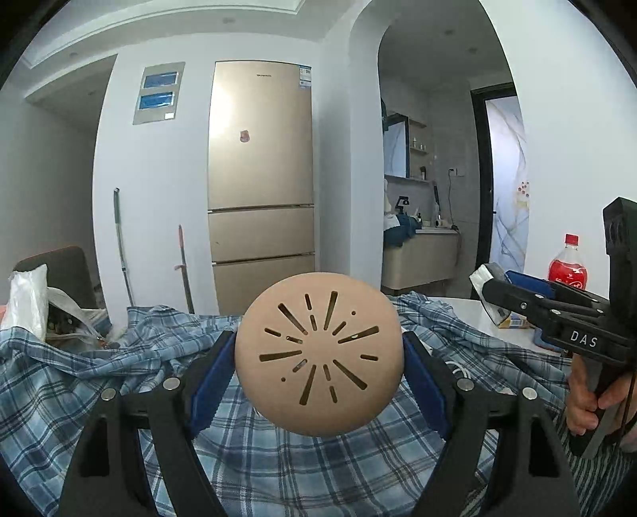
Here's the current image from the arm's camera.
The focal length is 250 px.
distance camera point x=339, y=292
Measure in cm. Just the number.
12.0

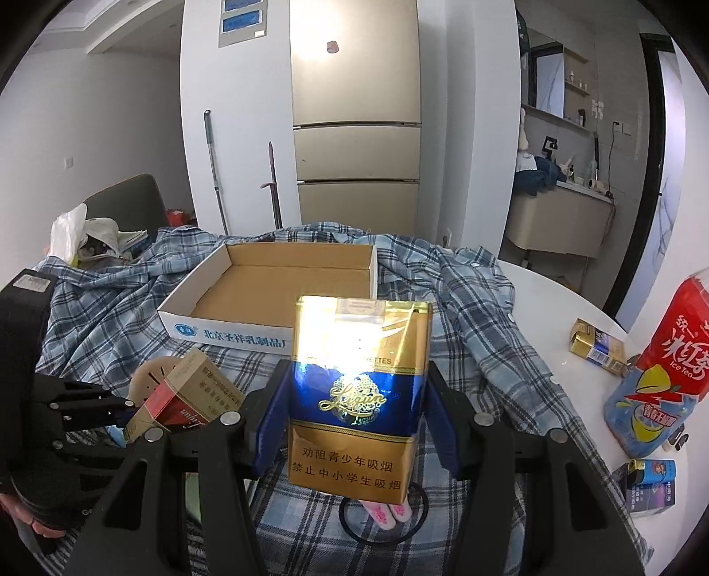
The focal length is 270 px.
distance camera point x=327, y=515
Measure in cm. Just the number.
13.7

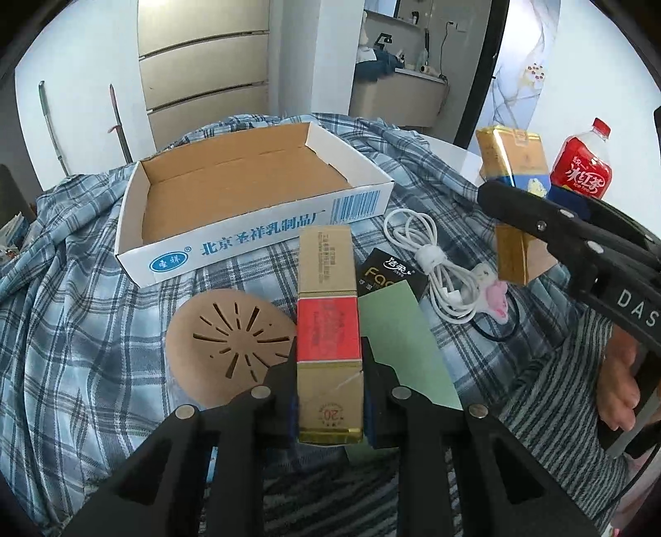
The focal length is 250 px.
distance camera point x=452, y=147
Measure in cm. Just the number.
44.0

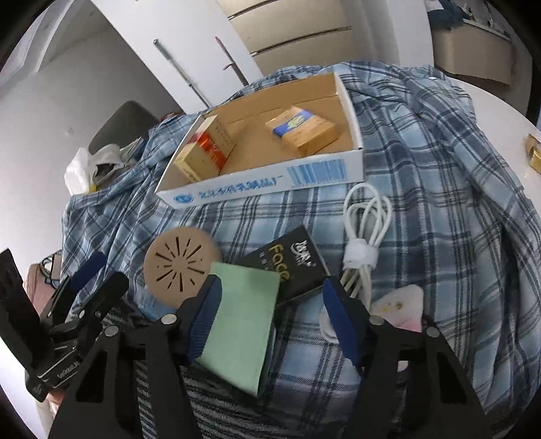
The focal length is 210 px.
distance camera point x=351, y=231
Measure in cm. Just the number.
14.5

